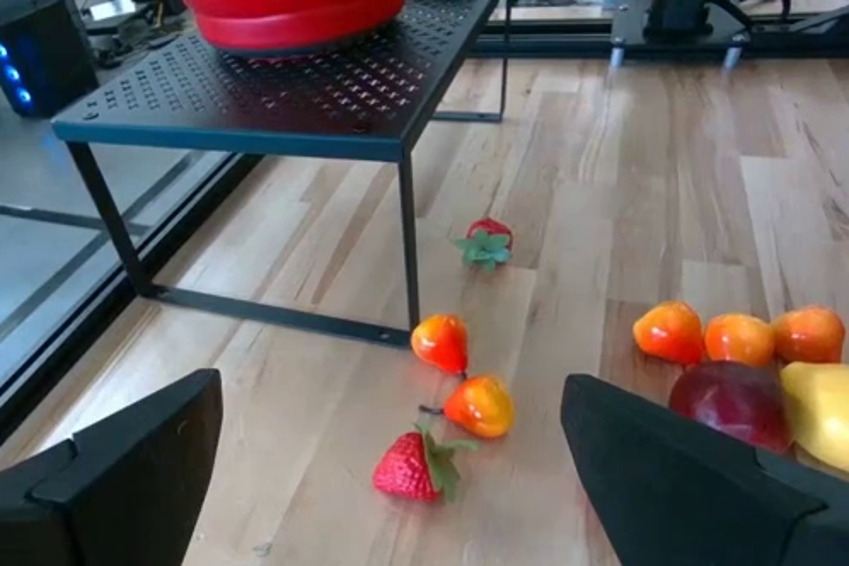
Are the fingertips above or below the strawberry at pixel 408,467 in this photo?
above

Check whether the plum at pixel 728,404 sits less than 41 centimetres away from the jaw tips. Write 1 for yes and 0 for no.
1

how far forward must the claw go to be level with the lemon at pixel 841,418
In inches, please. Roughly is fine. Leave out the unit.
4

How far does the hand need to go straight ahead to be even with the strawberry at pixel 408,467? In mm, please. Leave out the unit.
118

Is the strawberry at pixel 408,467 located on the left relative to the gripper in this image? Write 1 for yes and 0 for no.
0

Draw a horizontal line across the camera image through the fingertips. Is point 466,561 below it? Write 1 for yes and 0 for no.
1

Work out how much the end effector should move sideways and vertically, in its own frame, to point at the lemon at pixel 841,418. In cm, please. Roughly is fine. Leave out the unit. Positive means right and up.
+20, -7

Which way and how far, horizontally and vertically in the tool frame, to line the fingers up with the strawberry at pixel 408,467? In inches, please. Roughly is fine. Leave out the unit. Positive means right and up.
+1, -4

